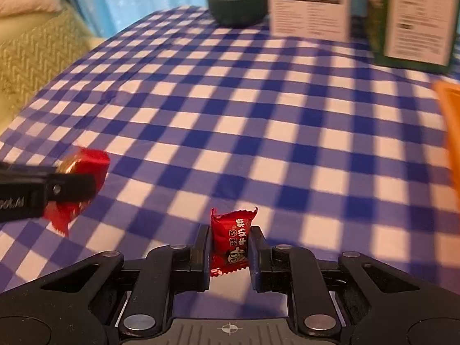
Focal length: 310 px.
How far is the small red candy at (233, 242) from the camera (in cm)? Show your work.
True span ≈ 2.8 cm
Edges: (233, 211), (233, 271)
Span in the image = 271 − 211 = 60 px
Depth = focal length × true span ÷ span in the image = 310 × 2.8 ÷ 60 = 14.5 cm
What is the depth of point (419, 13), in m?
0.318
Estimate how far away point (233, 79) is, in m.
0.393
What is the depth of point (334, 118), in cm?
31.5
